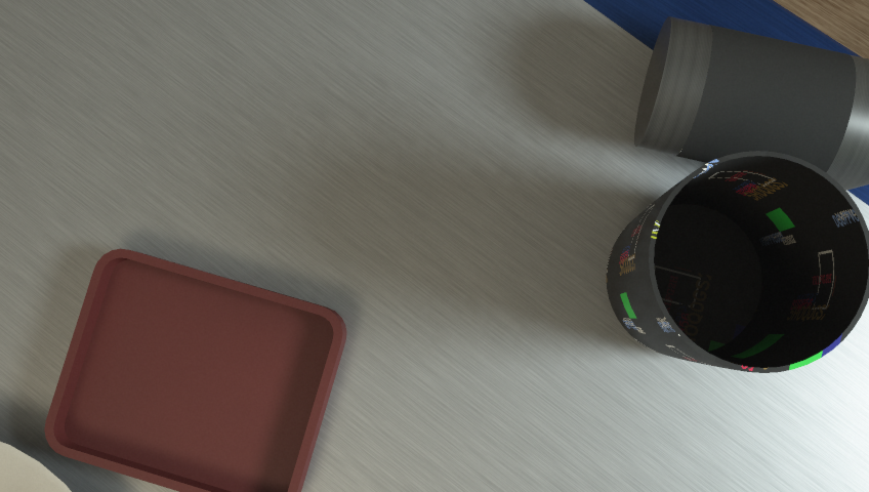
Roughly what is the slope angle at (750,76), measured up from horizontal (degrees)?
6°

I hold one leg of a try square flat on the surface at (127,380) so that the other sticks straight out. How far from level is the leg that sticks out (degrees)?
90°

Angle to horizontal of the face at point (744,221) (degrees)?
88°

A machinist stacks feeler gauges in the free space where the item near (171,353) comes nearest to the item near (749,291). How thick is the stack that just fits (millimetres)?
104 mm

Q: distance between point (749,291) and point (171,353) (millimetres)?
228 mm

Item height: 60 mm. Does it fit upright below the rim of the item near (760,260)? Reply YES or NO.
YES

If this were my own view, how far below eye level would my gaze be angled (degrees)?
85°

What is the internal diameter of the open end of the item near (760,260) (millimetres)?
62 mm

